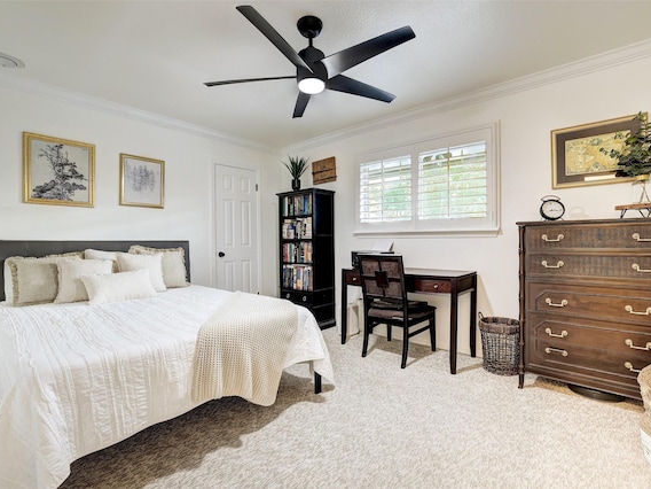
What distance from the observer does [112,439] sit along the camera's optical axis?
1450mm

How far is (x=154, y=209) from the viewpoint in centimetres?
371

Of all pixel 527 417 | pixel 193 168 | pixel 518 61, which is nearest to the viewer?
pixel 527 417

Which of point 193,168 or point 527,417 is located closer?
point 527,417

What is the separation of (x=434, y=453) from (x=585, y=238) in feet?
5.49

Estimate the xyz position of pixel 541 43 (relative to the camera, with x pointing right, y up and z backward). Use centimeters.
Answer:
(154, 143, -222)

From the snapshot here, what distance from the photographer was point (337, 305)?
4251 mm

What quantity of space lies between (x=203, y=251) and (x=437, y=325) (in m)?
2.88

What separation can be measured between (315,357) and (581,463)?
58.7 inches

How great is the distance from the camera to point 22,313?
2.28 metres

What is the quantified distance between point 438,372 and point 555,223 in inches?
57.2

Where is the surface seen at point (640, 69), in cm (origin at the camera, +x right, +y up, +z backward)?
(230, 127, -224)

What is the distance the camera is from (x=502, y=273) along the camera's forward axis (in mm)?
2869

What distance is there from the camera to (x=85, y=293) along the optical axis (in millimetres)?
2723

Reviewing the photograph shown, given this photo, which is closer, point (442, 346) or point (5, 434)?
point (5, 434)

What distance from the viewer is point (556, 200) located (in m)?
2.56

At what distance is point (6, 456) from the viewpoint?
1.20 m

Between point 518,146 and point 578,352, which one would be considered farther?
point 518,146

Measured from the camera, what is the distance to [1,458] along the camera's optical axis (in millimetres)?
1192

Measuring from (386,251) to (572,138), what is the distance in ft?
6.31

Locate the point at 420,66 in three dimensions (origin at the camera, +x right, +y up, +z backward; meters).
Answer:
(0.76, 1.42, -2.54)

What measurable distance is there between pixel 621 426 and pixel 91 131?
4.77 m

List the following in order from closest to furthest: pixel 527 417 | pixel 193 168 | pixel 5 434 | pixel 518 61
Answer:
pixel 5 434 < pixel 527 417 < pixel 518 61 < pixel 193 168
